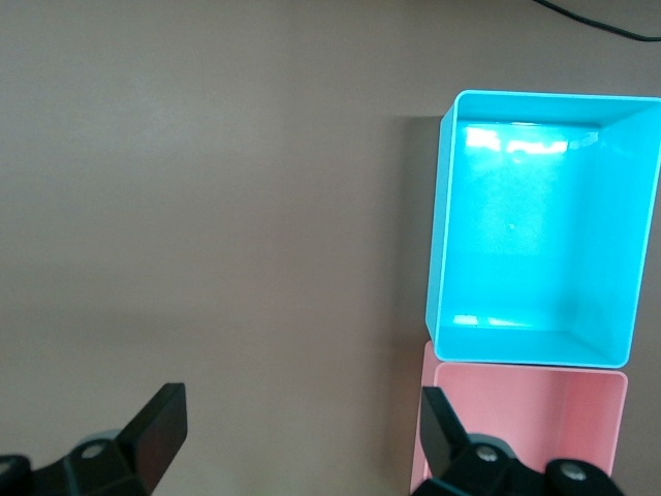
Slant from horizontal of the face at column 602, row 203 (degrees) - 88°
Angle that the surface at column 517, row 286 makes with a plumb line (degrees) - 89°
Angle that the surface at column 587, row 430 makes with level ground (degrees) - 86°
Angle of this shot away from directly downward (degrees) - 8°
